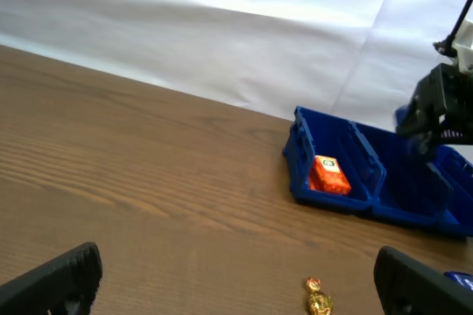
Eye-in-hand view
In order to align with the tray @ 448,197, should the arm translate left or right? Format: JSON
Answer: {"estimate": "right"}
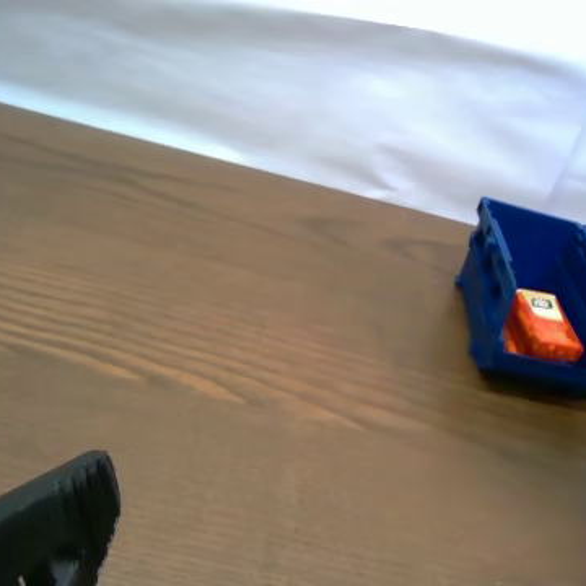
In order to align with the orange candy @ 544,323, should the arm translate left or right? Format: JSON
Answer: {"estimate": "right"}
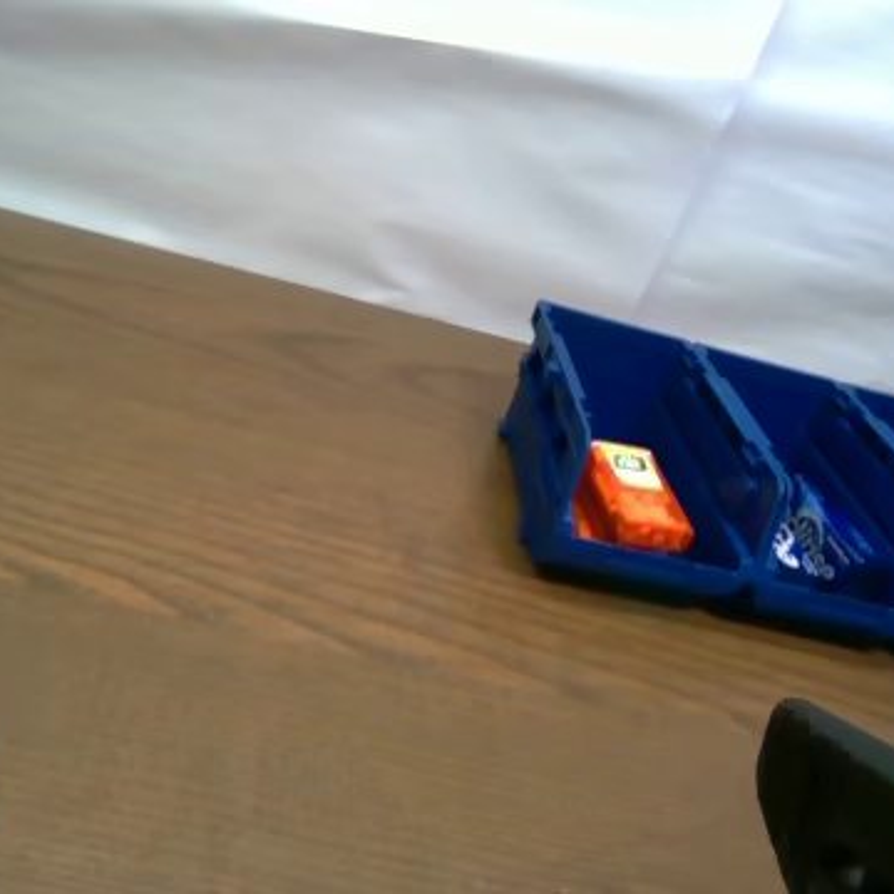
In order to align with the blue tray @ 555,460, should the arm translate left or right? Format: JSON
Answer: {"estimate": "right"}
